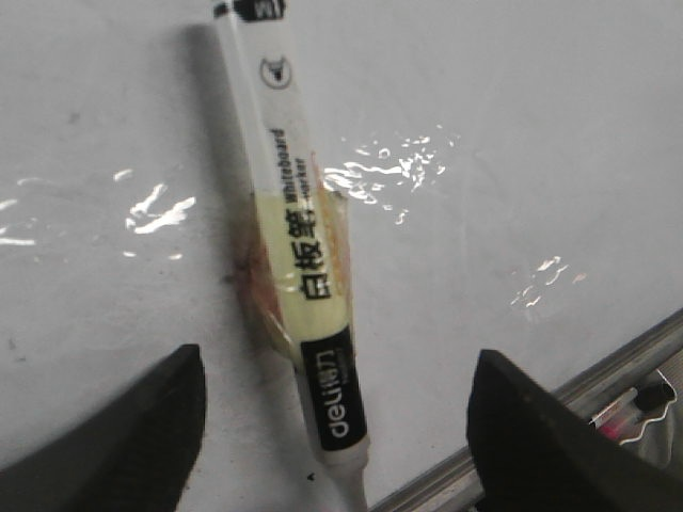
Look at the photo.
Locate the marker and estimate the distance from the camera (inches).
<300, 235>, 4.3 inches
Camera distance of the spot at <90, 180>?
4.3 inches.
